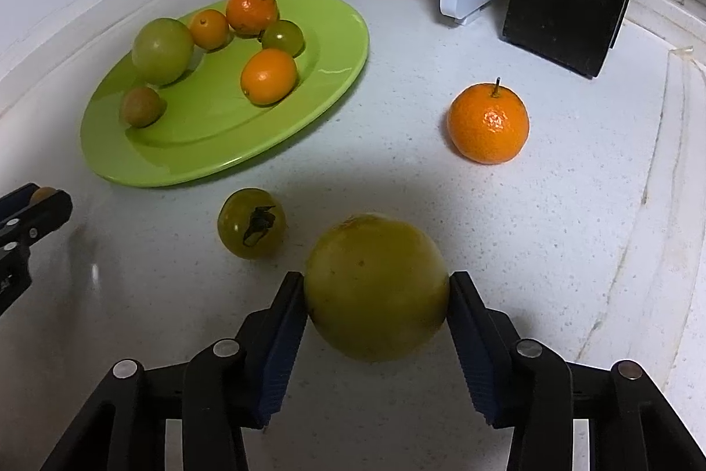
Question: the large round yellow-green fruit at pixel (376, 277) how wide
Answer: ~4.3 centimeters

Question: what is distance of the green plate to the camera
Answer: ~19.8 centimeters

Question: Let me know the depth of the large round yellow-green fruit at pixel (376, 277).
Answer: ~9.5 centimeters

